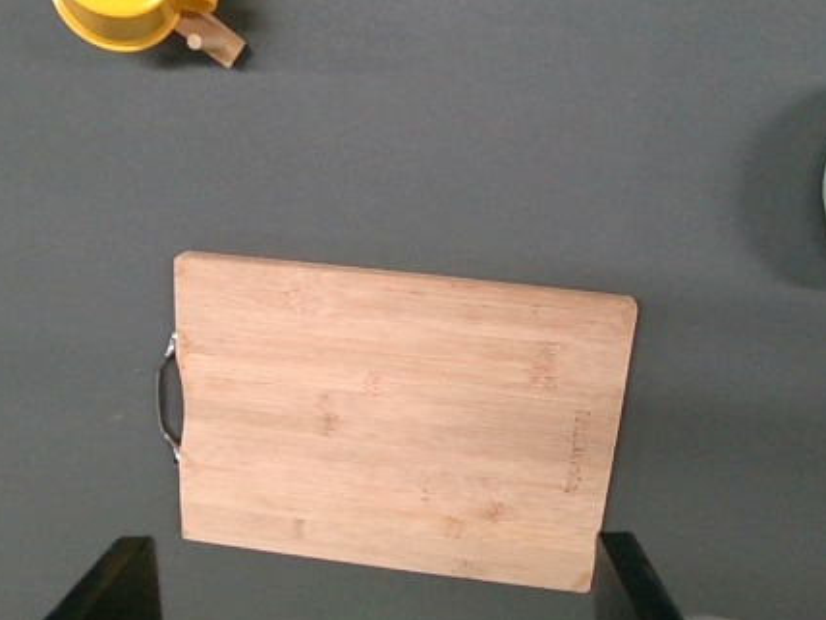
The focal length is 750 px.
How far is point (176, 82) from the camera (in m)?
0.516
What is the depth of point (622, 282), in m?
0.524
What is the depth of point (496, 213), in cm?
51.9
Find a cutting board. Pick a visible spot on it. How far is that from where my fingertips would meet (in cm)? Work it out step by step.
Where the fingertips would meet: pixel (379, 582), depth ~ 16.4 cm
Cutting board: pixel (385, 418), depth ~ 55.8 cm
Forward = object depth - fingertip depth = 55.8 - 16.4 = 39.4 cm
Right of the fingertips ~ -2.1 cm
Down from the fingertips ~ 2.6 cm
Straight-line distance = sqrt(forward**2 + right**2 + down**2) = sqrt(39.4**2 + (-2.1)**2 + 2.6**2) = 39.5 cm
